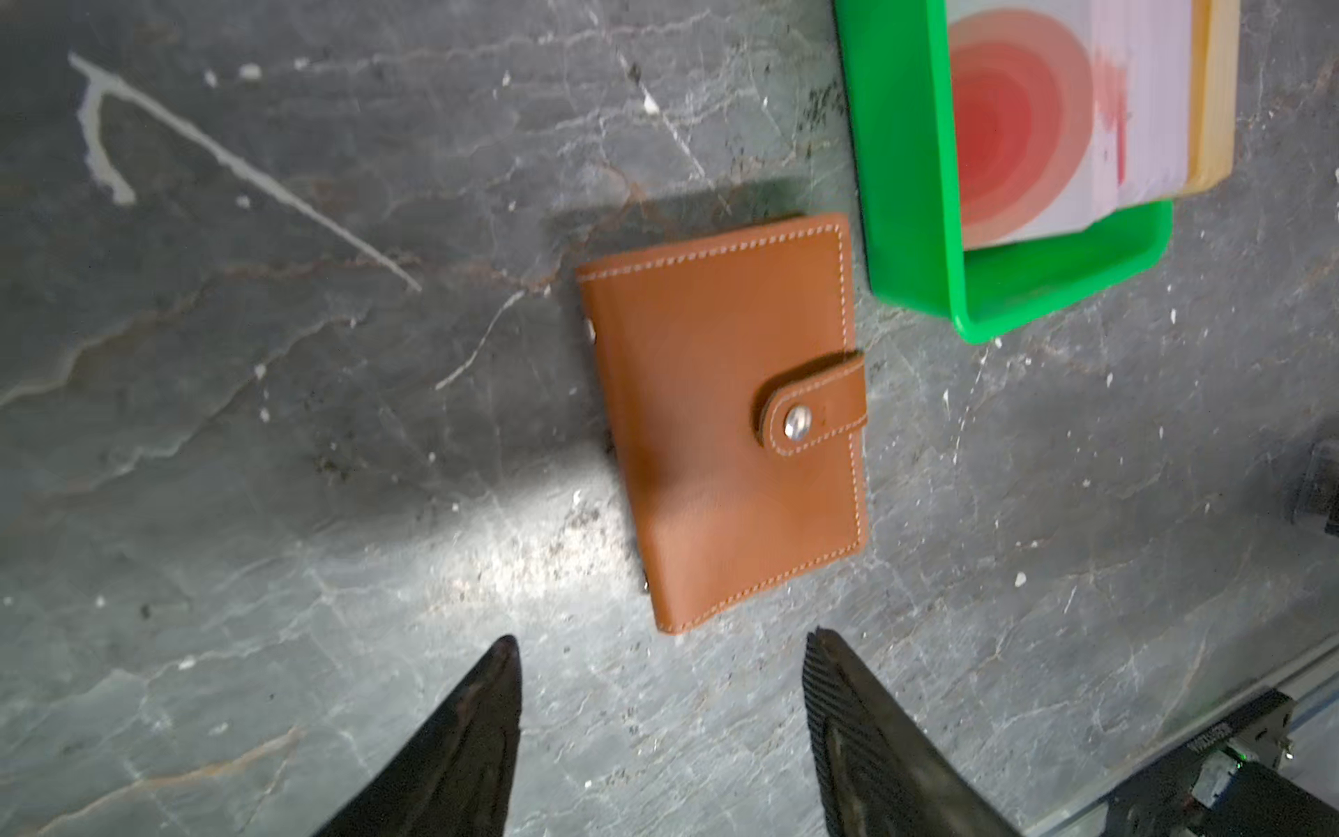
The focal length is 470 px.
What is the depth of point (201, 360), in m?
0.105
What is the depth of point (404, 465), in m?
0.123
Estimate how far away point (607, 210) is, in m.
0.130
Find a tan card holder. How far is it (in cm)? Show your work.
Location: (724, 421)
Opposite edges: (709, 237), (780, 583)
Size in pixels = sqrt((780 - 709)**2 + (583 - 237)**2) = 353 px
Real size ~ 10.1 cm
Distance from the camera = focal length * real size / size in pixels = 470 * 10.1 / 353 = 13.4 cm
